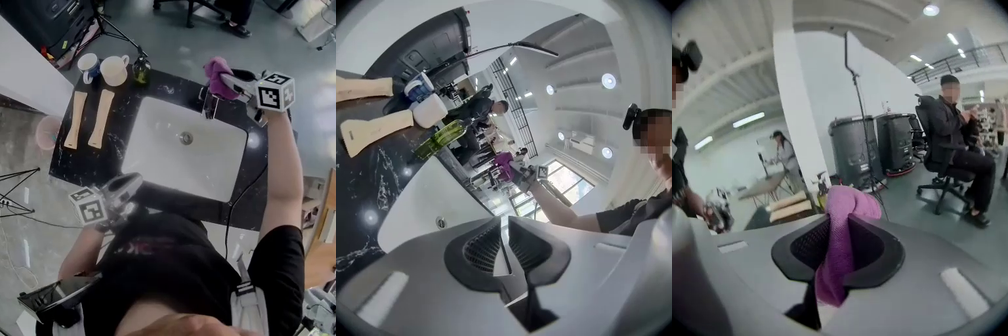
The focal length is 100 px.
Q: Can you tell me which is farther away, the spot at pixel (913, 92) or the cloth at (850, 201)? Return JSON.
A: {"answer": "spot at pixel (913, 92)"}
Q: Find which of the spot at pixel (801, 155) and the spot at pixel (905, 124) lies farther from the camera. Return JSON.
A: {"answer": "spot at pixel (905, 124)"}
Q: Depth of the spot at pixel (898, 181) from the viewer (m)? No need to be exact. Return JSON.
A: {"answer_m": 1.4}
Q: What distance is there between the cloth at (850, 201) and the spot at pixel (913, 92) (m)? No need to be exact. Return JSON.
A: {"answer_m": 3.5}
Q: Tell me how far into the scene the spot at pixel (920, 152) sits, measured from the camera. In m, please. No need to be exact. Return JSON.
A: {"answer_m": 2.0}
